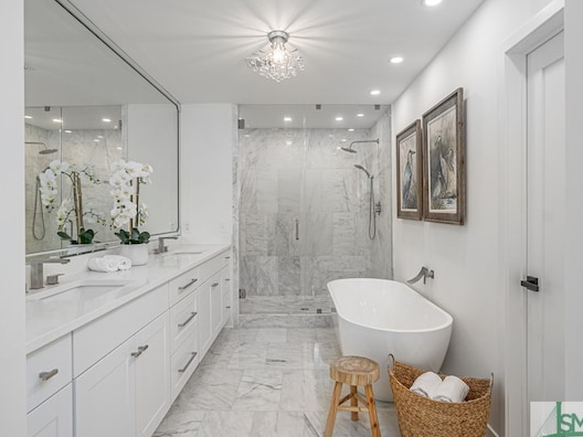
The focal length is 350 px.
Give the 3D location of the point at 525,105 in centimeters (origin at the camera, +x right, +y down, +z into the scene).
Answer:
(115, -56, 173)

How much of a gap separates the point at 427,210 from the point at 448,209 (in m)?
0.40

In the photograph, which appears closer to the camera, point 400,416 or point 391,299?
point 400,416

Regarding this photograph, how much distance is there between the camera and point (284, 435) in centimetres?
204

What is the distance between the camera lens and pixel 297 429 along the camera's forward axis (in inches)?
82.3

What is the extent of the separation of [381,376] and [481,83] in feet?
6.27

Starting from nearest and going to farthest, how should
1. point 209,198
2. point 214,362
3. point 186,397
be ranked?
point 186,397 → point 214,362 → point 209,198

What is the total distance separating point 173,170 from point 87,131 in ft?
4.95

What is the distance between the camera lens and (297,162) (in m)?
4.08

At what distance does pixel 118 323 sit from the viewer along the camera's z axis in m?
1.47

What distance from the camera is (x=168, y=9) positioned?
79.9 inches

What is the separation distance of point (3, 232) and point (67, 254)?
1582 mm

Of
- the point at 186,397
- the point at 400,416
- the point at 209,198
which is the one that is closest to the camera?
the point at 400,416

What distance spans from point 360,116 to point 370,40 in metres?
1.63

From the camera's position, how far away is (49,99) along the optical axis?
74.7 inches

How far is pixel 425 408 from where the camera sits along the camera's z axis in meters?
1.73

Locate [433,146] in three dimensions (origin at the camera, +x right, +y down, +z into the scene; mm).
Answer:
(1076, -550, 2663)

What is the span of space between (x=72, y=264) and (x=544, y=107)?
2.67 meters

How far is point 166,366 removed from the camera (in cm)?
199

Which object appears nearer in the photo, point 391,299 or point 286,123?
point 391,299

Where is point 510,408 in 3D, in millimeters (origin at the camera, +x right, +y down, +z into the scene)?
(1089, 946, 1766)

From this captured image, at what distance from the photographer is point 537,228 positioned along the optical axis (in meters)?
1.69

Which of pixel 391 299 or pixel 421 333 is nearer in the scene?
pixel 421 333
